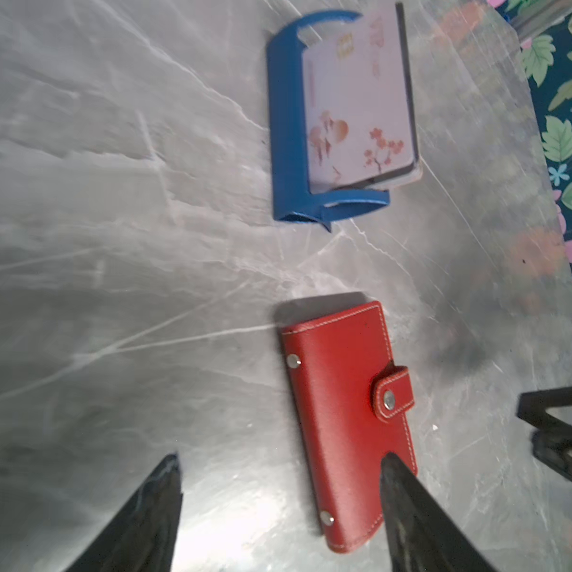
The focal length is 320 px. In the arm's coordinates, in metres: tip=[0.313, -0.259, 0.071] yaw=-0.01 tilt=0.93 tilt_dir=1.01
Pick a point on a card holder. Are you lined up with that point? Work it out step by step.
Card holder: at (351, 388)
Spot straight below the gripper: (216, 442)
Error right in the image ≈ 0.066 m
Error up in the image ≈ 0.022 m
Image right, in the arm's axes = (cos(yaw), sin(yaw)) = (cos(-0.01), sin(-0.01)) = (1.000, -0.010)
Image up, in the arm's axes = (-sin(yaw), cos(yaw)) = (0.010, 1.000)
Move = error right × image right + error up × image up = 0.066 × (1.000, -0.010) + 0.022 × (0.010, 1.000) = (0.066, 0.021) m
New position = tip + move = (0.313, -0.259) + (0.066, 0.021) = (0.379, -0.238) m
Distance to move = √(0.066² + 0.021²) = 0.069 m
Lined up (within 0.02 m)? 0.069 ≥ 0.02, so no
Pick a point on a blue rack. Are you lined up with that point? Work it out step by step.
Blue rack: at (288, 50)
Spot straight below the gripper: (216, 442)
Error right in the image ≈ 0.019 m
Error up in the image ≈ 0.194 m
Image right, in the arm's axes = (cos(yaw), sin(yaw)) = (cos(-0.01), sin(-0.01)) = (1.000, -0.010)
Image up, in the arm's axes = (-sin(yaw), cos(yaw)) = (0.010, 1.000)
Move = error right × image right + error up × image up = 0.019 × (1.000, -0.010) + 0.194 × (0.010, 1.000) = (0.021, 0.194) m
New position = tip + move = (0.313, -0.259) + (0.021, 0.194) = (0.334, -0.065) m
Distance to move = √(0.021² + 0.194²) = 0.195 m
Lined up (within 0.02 m)? 0.195 ≥ 0.02, so no
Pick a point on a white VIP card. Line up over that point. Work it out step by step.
White VIP card: at (354, 66)
Spot straight below the gripper: (216, 442)
Error right in the image ≈ 0.043 m
Error up in the image ≈ 0.174 m
Image right, in the arm's axes = (cos(yaw), sin(yaw)) = (cos(-0.01), sin(-0.01)) = (1.000, -0.010)
Image up, in the arm's axes = (-sin(yaw), cos(yaw)) = (0.010, 1.000)
Move = error right × image right + error up × image up = 0.043 × (1.000, -0.010) + 0.174 × (0.010, 1.000) = (0.045, 0.174) m
New position = tip + move = (0.313, -0.259) + (0.045, 0.174) = (0.358, -0.085) m
Distance to move = √(0.045² + 0.174²) = 0.180 m
Lined up before the move (within 0.02 m)? 0.180 ≥ 0.02, so no
